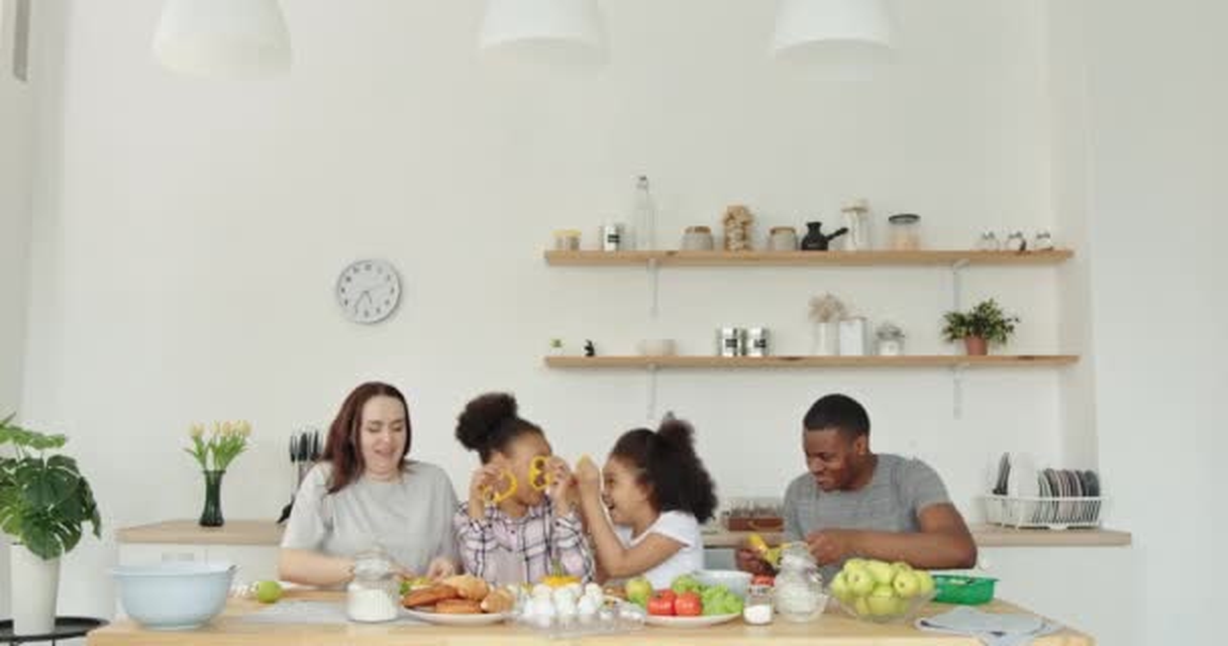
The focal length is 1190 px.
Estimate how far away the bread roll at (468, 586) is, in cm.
214.3
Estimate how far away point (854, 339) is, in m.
4.367
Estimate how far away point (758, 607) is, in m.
2.089
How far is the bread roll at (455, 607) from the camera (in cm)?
210.4
